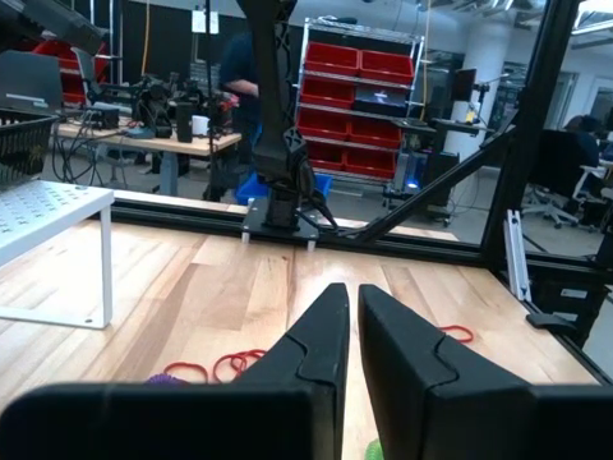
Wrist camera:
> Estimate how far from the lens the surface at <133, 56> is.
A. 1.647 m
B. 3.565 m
B
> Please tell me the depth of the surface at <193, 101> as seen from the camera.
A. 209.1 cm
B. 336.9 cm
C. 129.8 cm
A
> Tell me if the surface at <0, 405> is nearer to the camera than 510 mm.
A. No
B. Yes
B
